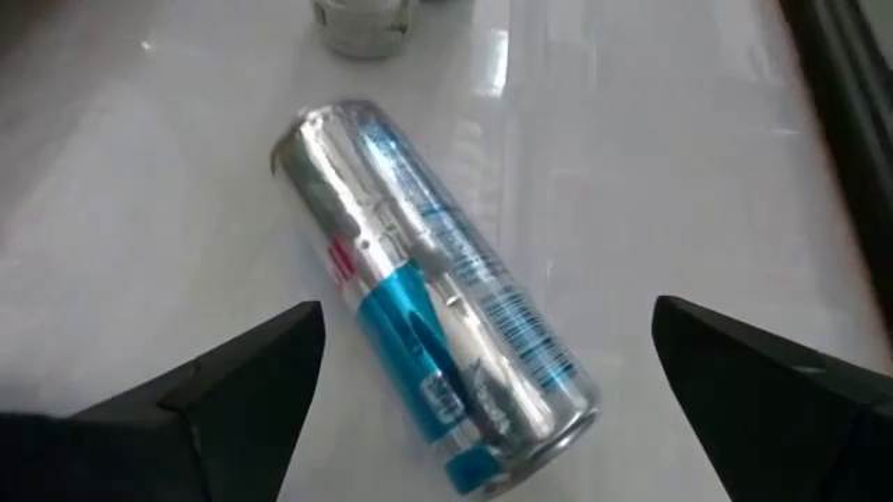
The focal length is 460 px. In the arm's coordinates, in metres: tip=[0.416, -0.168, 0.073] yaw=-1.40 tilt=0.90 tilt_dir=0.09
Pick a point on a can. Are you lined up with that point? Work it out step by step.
Can: at (497, 389)
Where the gripper would land if lowered straight down: (471, 360)
Error right in the image ≈ 0.008 m
Error up in the image ≈ -0.007 m
Image right, in the arm's axes = (cos(yaw), sin(yaw)) = (cos(-1.40), sin(-1.40)) = (0.170, -0.985)
Image up, in the arm's axes = (-sin(yaw), cos(yaw)) = (0.985, 0.170)
Move = error right × image right + error up × image up = 0.008 × (0.170, -0.985) + (-0.007) × (0.985, 0.170) = (-0.006, -0.009) m
Target = tip + move = (0.416, -0.168) + (-0.006, -0.009) = (0.410, -0.177) m
Length of the move = √((-0.006)² + (-0.009)²) = 0.011 m
Lined up (within 0.02 m)? 0.011 < 0.02, so yes
